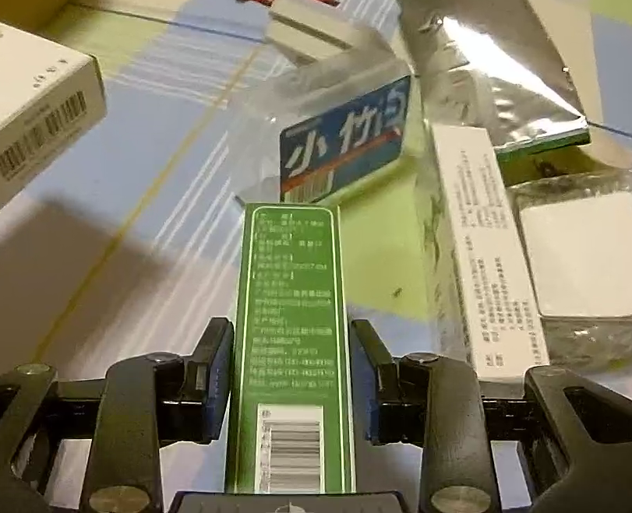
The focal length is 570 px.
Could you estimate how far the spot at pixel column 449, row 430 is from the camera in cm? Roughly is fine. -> ~8 centimeters
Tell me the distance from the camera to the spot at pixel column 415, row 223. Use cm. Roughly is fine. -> ~26 centimeters
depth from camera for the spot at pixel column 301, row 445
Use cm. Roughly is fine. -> ~11 centimeters
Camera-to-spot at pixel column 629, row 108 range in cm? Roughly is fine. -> ~34 centimeters
